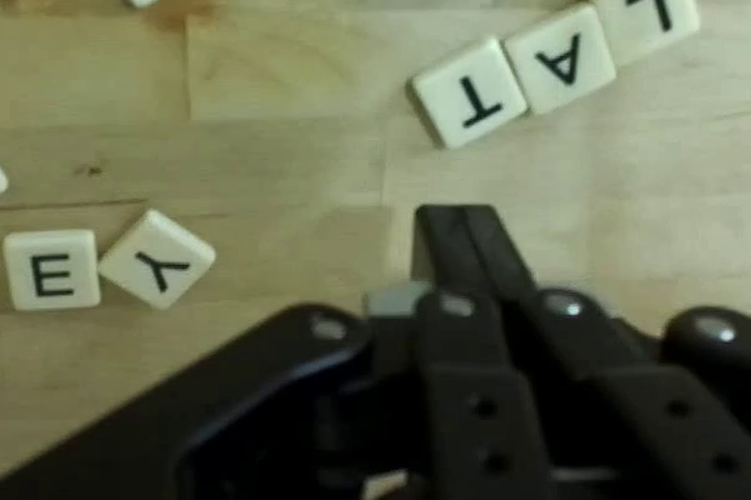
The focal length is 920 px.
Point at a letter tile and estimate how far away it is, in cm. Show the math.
Location: (158, 258)
Edge pixels: (122, 237), (192, 284)
Size in pixels = √((192 - 122)² + (284 - 237)²) = 84 px
True size ≈ 1.9 cm
Distance from the camera = focal length · true size / size in pixels = 920 · 1.9 / 84 = 20.8 cm
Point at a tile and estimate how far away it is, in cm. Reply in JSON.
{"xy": [560, 59], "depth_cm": 18.6}
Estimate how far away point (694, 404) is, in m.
0.097
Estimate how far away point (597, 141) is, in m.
0.201
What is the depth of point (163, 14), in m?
0.174
